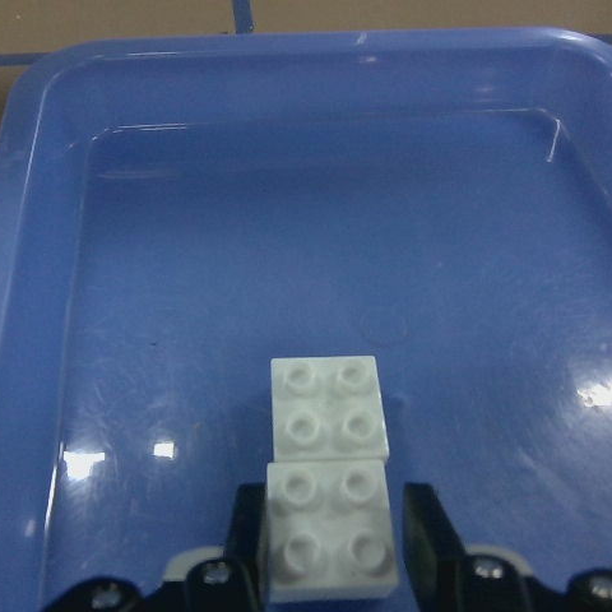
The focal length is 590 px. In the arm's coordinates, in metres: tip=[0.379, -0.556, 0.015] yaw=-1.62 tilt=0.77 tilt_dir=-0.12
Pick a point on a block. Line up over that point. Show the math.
Block: at (327, 398)
Going straight down, the gripper lands at: (334, 519)
Gap right in the image ≈ -0.001 m
Gap up in the image ≈ 0.033 m
Image right, in the arm's axes = (cos(yaw), sin(yaw)) = (cos(-1.62), sin(-1.62)) = (-0.049, -0.999)
Image up, in the arm's axes = (-sin(yaw), cos(yaw)) = (0.999, -0.049)
Move = gap right × image right + gap up × image up = -0.001 × (-0.049, -0.999) + 0.033 × (0.999, -0.049) = (0.033, -0.001) m
Goal = tip + move = (0.379, -0.556) + (0.033, -0.001) = (0.412, -0.557) m
Distance to move = √(0.033² + (-0.001)²) = 0.033 m
Lined up already (within 0.02 m)? 0.033 ≥ 0.02, so no
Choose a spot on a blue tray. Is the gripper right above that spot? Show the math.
Blue tray: at (459, 207)
Going straight down, the gripper lands at: (334, 519)
Gap right in the image ≈ 0.062 m
Gap up in the image ≈ 0.131 m
Image right, in the arm's axes = (cos(yaw), sin(yaw)) = (cos(-1.62), sin(-1.62)) = (-0.049, -0.999)
Image up, in the arm's axes = (-sin(yaw), cos(yaw)) = (0.999, -0.049)
Move = gap right × image right + gap up × image up = 0.062 × (-0.049, -0.999) + 0.131 × (0.999, -0.049) = (0.128, -0.068) m
Goal = tip + move = (0.379, -0.556) + (0.128, -0.068) = (0.507, -0.624) m
Distance to move = √(0.128² + (-0.068)²) = 0.145 m
Lined up (within 0.02 m)? 0.145 ≥ 0.02, so no
